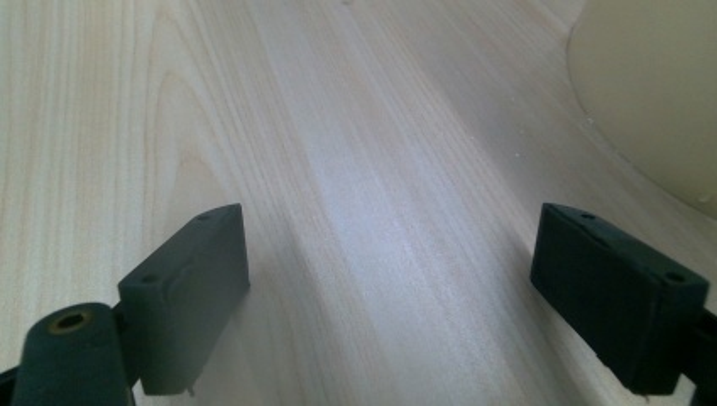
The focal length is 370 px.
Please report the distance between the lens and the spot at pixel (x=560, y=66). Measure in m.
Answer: 0.143
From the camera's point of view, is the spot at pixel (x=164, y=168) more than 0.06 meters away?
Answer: Yes.
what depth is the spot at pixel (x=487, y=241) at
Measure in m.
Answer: 0.108
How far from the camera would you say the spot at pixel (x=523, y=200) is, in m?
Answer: 0.115
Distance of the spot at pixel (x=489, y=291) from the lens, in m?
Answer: 0.101
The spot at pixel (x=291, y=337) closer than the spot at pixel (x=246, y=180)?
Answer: Yes.
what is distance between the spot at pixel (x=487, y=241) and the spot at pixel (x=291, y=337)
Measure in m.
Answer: 0.062
